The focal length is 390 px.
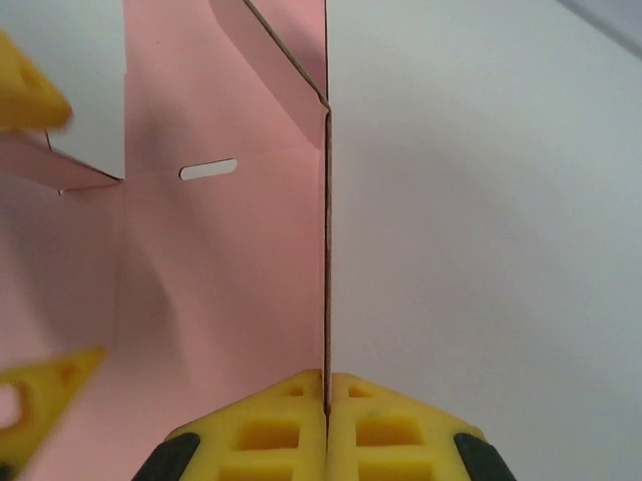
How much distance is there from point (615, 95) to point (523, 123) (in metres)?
0.098

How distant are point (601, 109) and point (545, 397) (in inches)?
10.03

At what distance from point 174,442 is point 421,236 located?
0.243 metres

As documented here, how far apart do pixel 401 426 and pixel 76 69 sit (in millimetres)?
387

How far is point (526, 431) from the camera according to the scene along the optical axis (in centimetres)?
23.7

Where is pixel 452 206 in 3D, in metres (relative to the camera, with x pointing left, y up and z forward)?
(-0.098, 0.025, 0.295)

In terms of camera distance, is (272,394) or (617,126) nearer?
(272,394)

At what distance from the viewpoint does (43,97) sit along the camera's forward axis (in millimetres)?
127

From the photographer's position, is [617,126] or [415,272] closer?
[415,272]

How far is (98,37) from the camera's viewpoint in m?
0.347

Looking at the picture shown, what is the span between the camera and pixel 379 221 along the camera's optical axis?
0.944 feet

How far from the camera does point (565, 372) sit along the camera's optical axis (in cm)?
25.1

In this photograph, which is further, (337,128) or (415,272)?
(337,128)

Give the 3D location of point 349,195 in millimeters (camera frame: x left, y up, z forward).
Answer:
(-20, 33, 295)

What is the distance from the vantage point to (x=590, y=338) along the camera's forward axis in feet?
0.854

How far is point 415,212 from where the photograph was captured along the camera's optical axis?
0.292 m

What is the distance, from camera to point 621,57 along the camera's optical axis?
0.364 metres
